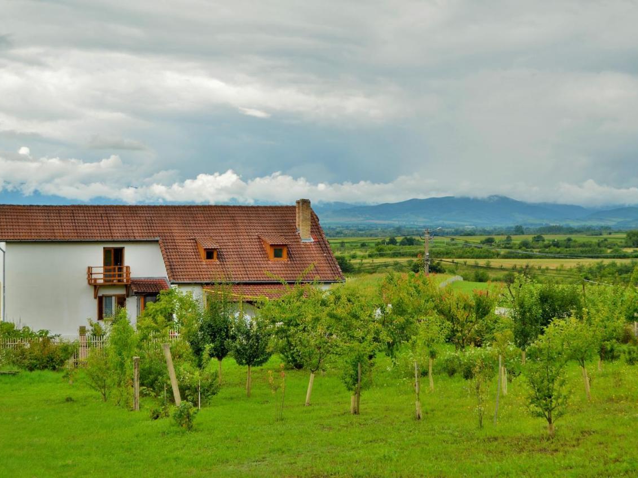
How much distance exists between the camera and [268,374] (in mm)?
28083

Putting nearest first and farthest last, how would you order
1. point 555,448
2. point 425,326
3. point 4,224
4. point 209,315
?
point 555,448 < point 425,326 < point 209,315 < point 4,224

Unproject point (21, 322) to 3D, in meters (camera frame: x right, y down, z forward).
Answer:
(-16.99, 4.78, 38.58)

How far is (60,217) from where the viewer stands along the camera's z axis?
1618 inches

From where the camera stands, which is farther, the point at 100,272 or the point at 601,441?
the point at 100,272

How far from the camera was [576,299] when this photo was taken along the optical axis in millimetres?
23735

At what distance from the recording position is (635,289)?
2639 centimetres

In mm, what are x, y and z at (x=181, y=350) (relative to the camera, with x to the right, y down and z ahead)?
(-4773, 3886, 23374)

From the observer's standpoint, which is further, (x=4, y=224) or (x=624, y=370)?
(x=4, y=224)

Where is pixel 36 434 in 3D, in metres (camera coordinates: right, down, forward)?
(-7.79, 5.41, 18.64)

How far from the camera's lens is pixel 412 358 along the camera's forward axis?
19990 mm

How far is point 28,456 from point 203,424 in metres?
4.70

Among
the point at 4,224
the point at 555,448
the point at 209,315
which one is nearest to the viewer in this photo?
the point at 555,448

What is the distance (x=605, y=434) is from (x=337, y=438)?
6.38m

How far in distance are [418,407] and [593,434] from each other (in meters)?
4.78

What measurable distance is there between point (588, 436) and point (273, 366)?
686 inches

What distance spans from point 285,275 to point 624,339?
1940cm

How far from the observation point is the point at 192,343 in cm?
2470

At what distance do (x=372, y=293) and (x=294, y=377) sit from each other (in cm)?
630

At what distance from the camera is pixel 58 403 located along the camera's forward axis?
23.8 meters

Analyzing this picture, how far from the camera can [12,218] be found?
40.0 meters

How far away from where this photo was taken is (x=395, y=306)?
24257 mm

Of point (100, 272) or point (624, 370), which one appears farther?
point (100, 272)
